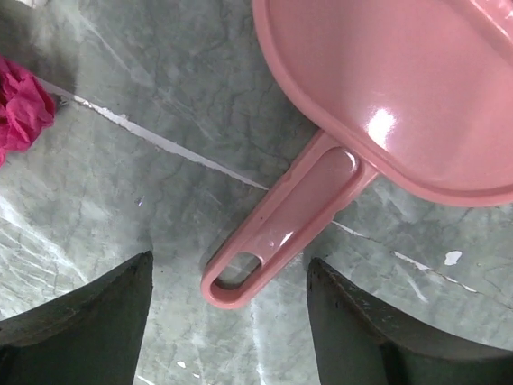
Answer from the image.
- How far forward along the tool axis does the pink dustpan sit relative to the gripper's fingertips, in cm?
- 1.7 cm
- Relative to the TCP, is the pink dustpan off to the right?
[A] No [B] Yes
- B
